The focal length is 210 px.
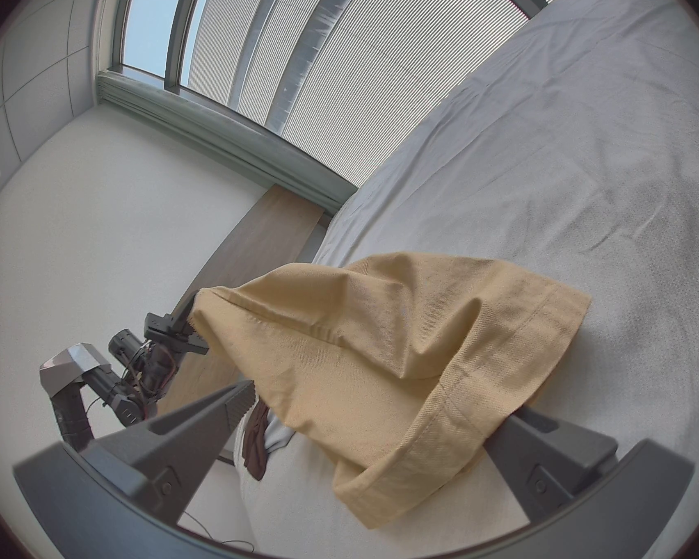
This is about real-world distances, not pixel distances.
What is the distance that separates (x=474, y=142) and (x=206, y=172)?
154.6 cm

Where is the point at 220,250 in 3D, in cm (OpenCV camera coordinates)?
(-65.9, -14.6, 98.4)

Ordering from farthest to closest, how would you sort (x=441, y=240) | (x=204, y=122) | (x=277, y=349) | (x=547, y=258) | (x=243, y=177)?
(x=243, y=177) → (x=204, y=122) → (x=441, y=240) → (x=277, y=349) → (x=547, y=258)

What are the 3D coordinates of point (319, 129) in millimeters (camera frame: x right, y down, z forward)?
(-178, -870, 1070)

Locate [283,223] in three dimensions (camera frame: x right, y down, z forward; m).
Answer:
(-0.396, -0.336, 1.222)

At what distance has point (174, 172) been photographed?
41.26 inches

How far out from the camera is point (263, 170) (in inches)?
47.75

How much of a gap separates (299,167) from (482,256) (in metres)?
1.24

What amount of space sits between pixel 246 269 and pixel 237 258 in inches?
2.95

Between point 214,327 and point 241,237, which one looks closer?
point 214,327

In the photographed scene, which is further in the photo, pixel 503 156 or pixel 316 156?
pixel 316 156

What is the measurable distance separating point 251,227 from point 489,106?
1.17 metres

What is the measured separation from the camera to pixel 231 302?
23.8cm

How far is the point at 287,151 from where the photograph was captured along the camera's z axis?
1114 millimetres

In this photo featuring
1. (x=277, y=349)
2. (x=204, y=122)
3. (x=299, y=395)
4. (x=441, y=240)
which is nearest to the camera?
(x=299, y=395)

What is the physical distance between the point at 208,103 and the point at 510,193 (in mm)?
1768

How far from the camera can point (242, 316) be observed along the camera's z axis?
22.3cm

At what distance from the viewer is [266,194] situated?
124.8 cm

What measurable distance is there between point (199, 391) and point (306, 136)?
1.44 m

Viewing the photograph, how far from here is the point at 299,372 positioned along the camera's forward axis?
181 mm

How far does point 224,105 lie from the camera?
1.04 m

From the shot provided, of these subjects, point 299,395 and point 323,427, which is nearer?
point 323,427

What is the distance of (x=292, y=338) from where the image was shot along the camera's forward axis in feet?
0.67
